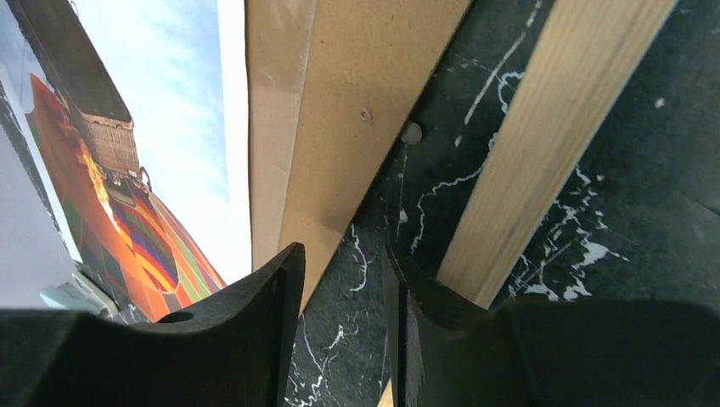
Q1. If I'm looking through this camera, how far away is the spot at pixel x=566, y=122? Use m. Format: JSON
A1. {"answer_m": 0.093}

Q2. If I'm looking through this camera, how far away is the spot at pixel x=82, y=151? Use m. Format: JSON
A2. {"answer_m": 0.297}

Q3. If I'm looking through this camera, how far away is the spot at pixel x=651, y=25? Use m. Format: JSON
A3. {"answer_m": 0.077}

